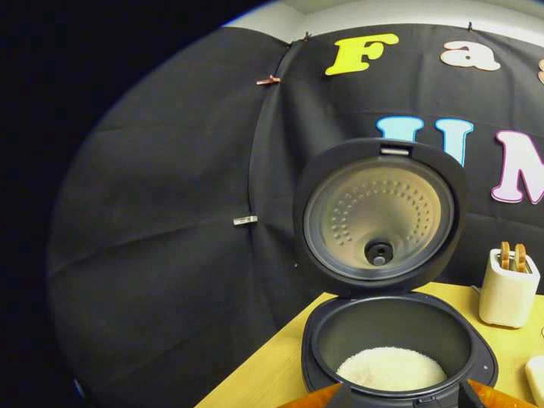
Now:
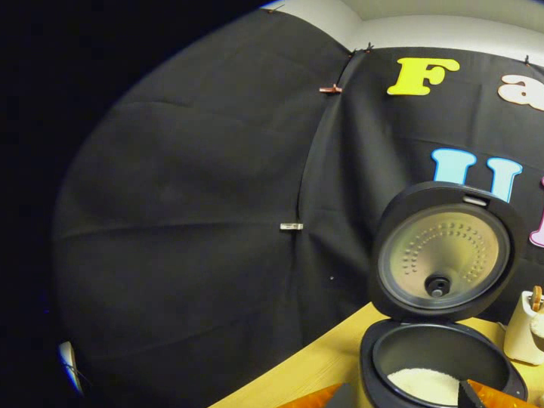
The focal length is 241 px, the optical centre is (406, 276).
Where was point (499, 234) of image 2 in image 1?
[436, 186]
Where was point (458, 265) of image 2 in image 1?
[398, 227]
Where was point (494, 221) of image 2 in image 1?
[427, 172]
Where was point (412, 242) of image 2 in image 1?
[336, 208]
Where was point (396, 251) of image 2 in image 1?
[322, 221]
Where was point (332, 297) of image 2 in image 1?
[299, 284]
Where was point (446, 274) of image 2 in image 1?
[387, 239]
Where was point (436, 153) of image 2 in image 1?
[381, 123]
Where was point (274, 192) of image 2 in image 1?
[223, 189]
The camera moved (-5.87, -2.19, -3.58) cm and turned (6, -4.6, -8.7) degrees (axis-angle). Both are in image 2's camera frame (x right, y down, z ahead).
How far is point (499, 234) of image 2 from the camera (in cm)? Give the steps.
In image 1: (436, 186)
Lens distortion: too large to triangulate
Depth ≈ 33.4 cm
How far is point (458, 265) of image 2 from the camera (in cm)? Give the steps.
In image 1: (398, 227)
Lens distortion: too large to triangulate
Depth ≈ 37.5 cm
